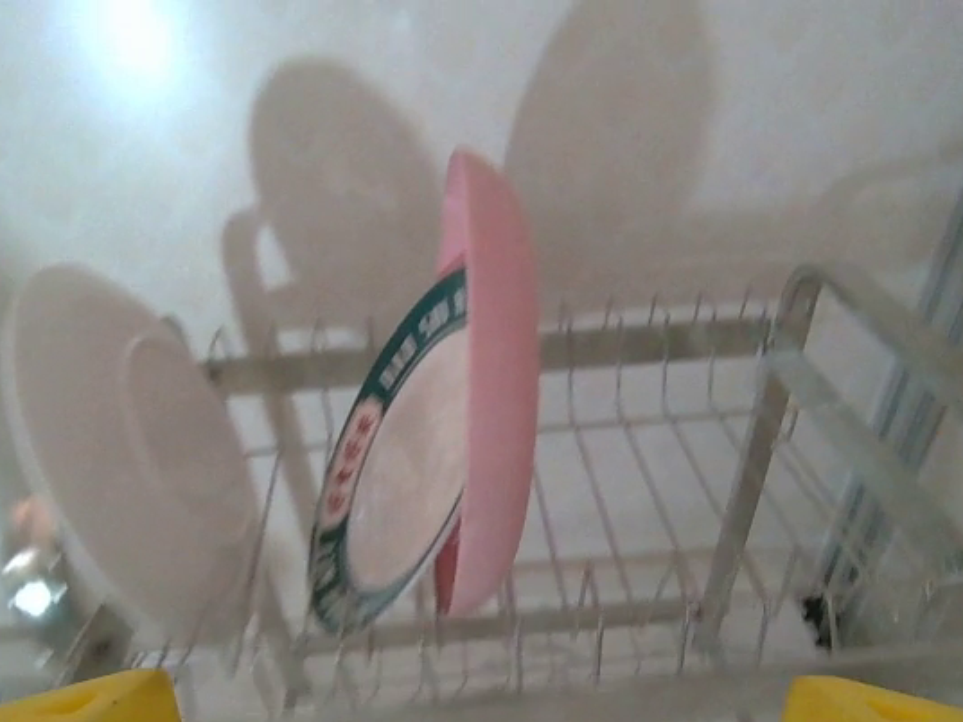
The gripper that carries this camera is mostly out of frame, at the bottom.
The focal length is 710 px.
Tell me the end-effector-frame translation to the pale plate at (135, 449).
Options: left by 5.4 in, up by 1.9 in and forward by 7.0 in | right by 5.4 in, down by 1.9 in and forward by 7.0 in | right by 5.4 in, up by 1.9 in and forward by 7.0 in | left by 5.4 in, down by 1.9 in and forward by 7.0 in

left by 5.4 in, down by 1.9 in and forward by 7.0 in

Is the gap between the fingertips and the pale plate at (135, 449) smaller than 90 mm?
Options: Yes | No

No

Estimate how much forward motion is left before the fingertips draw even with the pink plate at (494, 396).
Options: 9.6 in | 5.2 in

5.2 in

